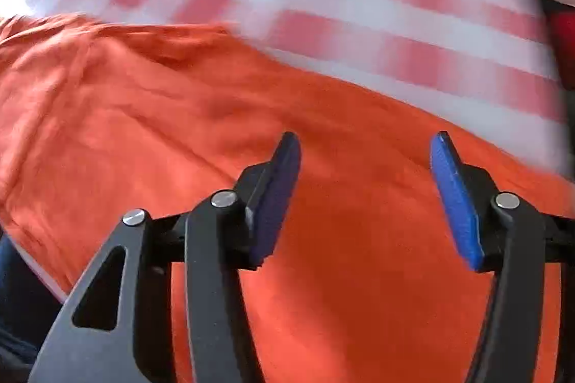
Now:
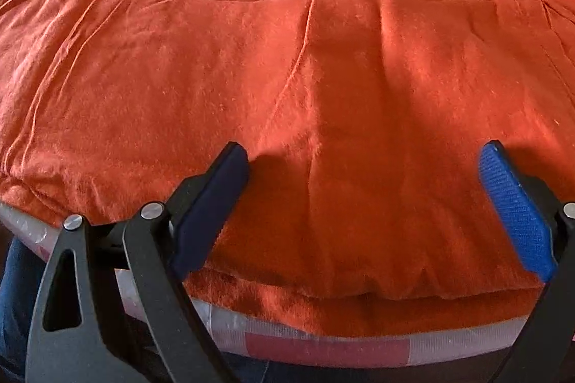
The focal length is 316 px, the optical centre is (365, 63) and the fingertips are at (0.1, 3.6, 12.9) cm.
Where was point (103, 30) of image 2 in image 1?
[74, 121]
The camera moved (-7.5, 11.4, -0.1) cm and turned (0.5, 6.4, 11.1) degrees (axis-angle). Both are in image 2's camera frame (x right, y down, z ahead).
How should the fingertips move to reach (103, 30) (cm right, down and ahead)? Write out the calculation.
Same point in image 1: (74, 121)
Lens distortion: too large to triangulate
Depth ≈ 13.9 cm
Right of the camera ≈ -15.6 cm
Down from the camera ≈ -2.0 cm
Offset = (right, down, depth) − fingertips = (-15.6, -2.0, 13.9) − (0.1, 3.6, 12.9) = (-15.7, -5.6, 1.0) cm
Is that point where the fingertips would close? no
